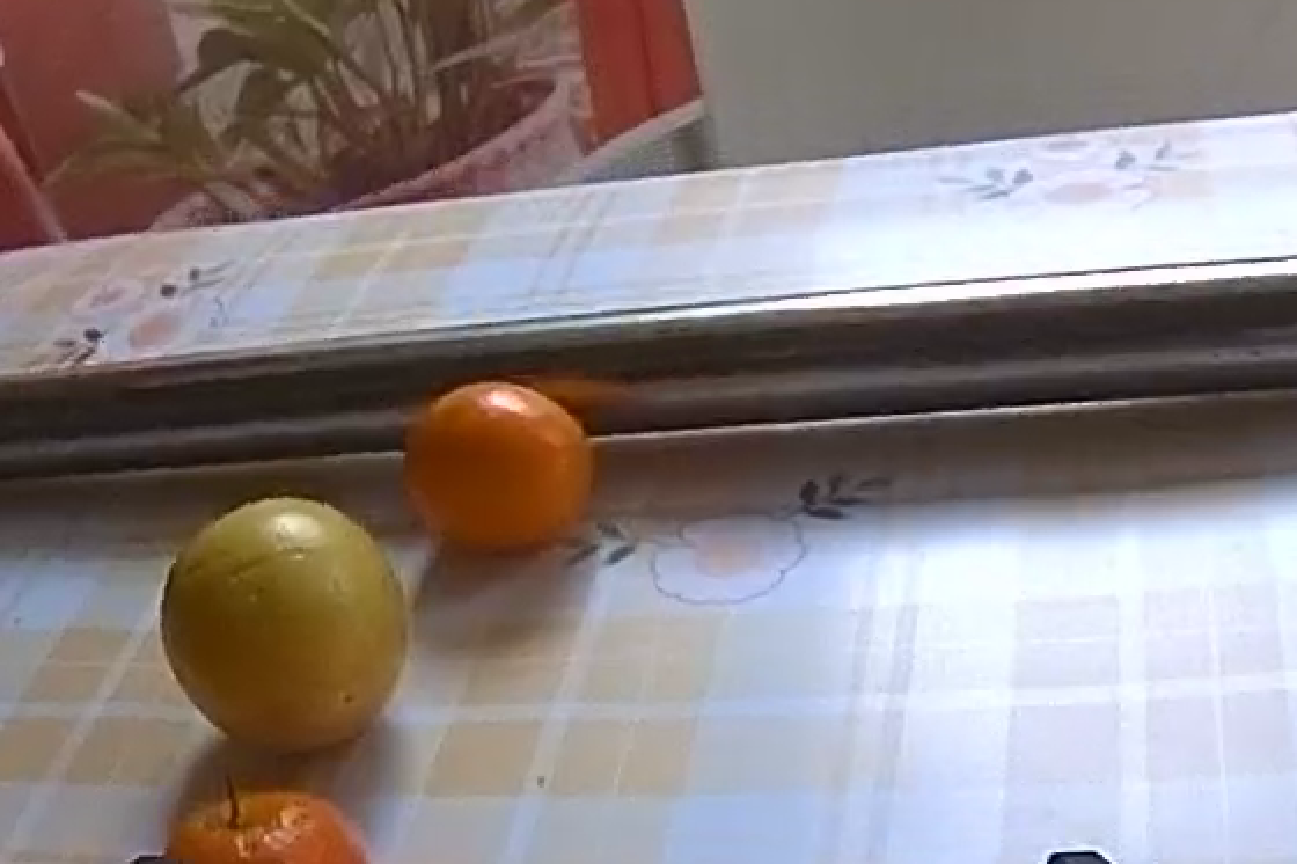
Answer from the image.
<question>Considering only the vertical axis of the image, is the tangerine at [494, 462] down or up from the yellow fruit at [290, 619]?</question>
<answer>up</answer>
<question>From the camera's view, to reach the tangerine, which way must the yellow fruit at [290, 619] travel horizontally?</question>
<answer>right</answer>
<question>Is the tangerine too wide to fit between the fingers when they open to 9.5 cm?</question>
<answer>No</answer>
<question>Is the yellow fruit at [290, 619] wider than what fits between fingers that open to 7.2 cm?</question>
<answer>No</answer>
